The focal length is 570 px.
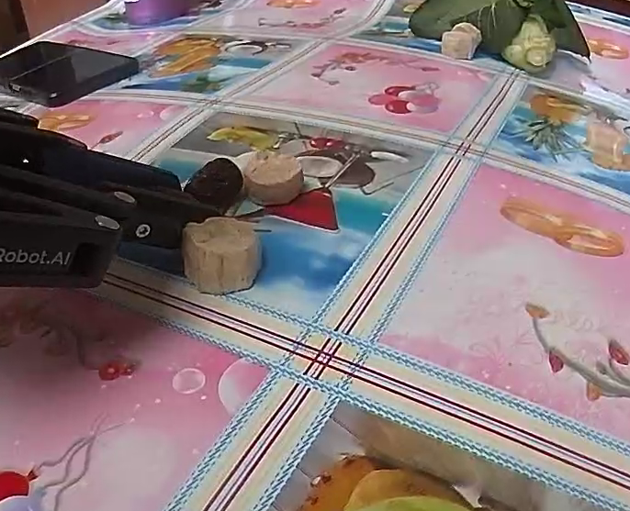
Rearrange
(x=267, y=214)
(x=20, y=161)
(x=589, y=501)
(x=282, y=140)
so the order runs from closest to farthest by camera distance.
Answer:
(x=589, y=501), (x=20, y=161), (x=267, y=214), (x=282, y=140)

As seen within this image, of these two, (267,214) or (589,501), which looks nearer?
(589,501)

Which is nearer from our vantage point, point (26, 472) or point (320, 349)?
point (26, 472)

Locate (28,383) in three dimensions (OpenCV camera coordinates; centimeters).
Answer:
(-9.1, 3.8, 16.0)

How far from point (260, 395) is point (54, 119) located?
0.270m

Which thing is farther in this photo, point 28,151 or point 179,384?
point 28,151

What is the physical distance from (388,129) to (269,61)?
145 millimetres

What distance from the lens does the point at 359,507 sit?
0.418ft

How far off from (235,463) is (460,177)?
0.168m

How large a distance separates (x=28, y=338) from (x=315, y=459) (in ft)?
0.359

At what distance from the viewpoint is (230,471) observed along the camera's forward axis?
13.6 cm

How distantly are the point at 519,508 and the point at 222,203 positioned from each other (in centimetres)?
16.2

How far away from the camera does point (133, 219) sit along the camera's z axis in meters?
0.172

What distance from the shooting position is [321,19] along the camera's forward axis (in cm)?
49.3

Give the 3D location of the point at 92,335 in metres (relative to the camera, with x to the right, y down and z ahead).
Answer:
(-0.074, 0.025, 0.176)

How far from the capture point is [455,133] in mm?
287

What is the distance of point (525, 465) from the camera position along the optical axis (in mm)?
136

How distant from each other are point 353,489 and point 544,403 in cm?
6.4

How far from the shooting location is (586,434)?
0.143 meters

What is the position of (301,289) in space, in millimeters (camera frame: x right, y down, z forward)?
(-5, 11, 191)

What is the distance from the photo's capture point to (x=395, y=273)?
0.197 m

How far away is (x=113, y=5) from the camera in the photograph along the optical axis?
57.1 centimetres

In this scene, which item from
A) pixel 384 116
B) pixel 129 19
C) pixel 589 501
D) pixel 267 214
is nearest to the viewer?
pixel 589 501
